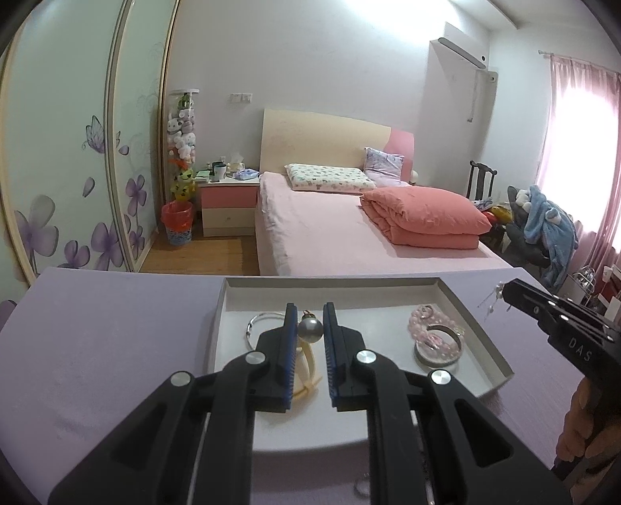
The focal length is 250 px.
Q1. What distance separates the surface at 289,211 from the camera, in centimeters? Digits only.
A1. 138

Q2. The surface at 505,168: how much farther than the surface at 443,243, in centimeters? Digits only.
A2. 79

Q3. What is the distance between the camera and the surface at 371,302, in centimeters? Digits only.
A3. 33

Q4. What's the camera depth reading for the surface at 217,168, in centimeters? Digits only.
A4. 173

Q5. what is distance of the surface at 474,92 to the camera
Report lengths in centimeters. Digits only.
A5. 196

Q6. Is the surface at 443,84 less than 100 cm from the camera?
A6. nope

Q7. So how far is the surface at 289,211 from the surface at 217,168, in centimeters? Digits only.
A7. 82

